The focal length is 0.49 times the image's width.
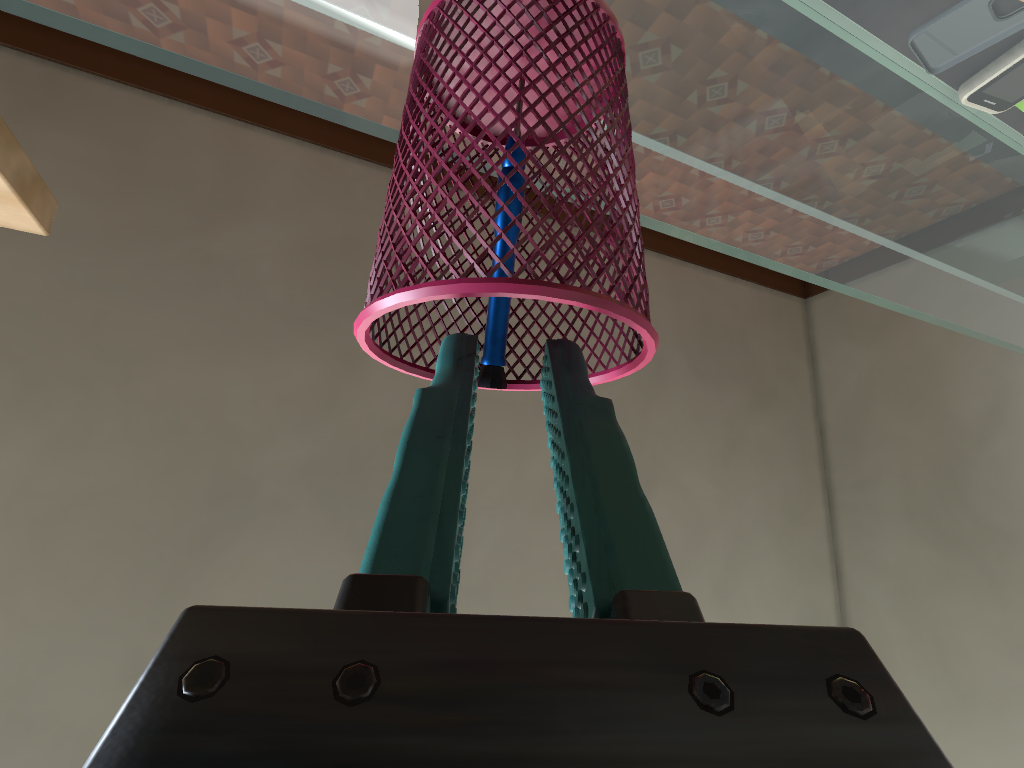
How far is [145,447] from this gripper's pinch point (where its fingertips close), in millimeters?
1290

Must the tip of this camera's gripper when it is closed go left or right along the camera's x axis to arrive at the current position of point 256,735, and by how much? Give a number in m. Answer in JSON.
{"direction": "left", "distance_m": 0.023}

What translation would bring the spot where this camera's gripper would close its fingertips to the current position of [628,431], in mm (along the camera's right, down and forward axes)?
(392, 167, 1568)

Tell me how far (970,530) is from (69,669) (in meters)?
2.426

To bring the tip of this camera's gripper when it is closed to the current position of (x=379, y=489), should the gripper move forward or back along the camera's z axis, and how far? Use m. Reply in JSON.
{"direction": "forward", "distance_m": 1.182}

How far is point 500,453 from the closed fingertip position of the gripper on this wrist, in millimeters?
1368

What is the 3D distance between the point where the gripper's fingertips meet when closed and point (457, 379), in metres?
0.037

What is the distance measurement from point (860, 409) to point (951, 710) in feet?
3.310

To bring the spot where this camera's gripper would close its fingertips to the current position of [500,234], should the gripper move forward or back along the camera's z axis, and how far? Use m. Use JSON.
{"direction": "back", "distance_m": 0.044}

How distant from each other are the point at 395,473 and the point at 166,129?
1636 mm

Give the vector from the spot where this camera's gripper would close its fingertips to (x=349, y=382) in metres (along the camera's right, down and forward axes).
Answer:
(-0.432, 0.004, 1.210)

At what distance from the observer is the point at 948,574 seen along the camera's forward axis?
1.688 metres

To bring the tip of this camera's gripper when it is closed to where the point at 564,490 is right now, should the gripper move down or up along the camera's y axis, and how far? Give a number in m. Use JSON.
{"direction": "down", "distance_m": 0.031}

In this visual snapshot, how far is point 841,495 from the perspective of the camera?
6.691 feet

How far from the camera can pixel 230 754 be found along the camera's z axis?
46 millimetres

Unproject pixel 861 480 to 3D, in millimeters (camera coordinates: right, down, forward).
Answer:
(1338, 369, 1979)

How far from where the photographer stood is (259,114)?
1.421 m

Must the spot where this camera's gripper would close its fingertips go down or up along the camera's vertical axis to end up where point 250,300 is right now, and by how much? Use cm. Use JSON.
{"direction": "up", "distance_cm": 20.5}

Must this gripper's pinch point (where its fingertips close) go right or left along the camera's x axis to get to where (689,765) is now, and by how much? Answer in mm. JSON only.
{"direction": "right", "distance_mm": 17}

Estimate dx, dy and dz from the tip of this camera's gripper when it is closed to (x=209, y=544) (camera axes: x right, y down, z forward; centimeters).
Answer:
(-68.2, 37.0, 99.8)
